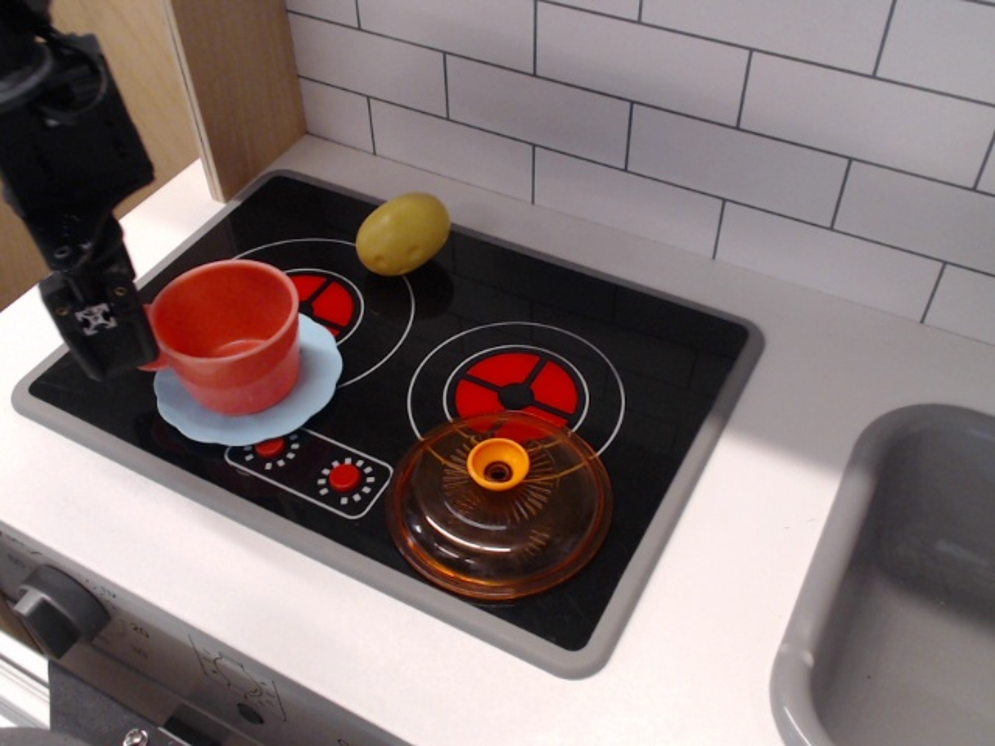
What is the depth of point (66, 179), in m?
0.322
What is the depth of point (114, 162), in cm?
32.5
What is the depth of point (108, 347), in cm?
35.1
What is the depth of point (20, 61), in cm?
29.5
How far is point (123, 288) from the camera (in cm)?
32.7
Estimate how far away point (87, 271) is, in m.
0.317
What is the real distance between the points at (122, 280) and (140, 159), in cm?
4.3
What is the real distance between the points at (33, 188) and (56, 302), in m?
0.039
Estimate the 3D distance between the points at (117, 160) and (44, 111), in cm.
2.8
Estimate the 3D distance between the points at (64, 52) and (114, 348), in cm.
10.5
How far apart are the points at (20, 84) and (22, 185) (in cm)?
3.7
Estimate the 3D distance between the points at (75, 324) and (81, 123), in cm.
6.8
